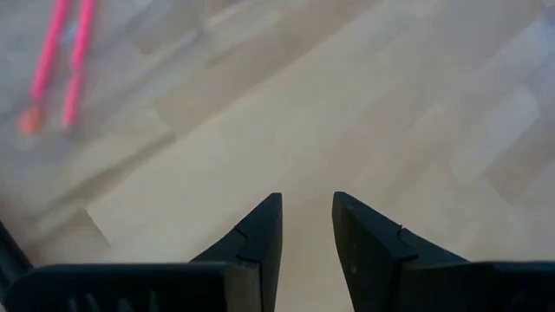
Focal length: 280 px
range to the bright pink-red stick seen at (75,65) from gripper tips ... 30.4 cm
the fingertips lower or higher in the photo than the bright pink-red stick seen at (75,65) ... lower
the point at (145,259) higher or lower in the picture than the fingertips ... lower
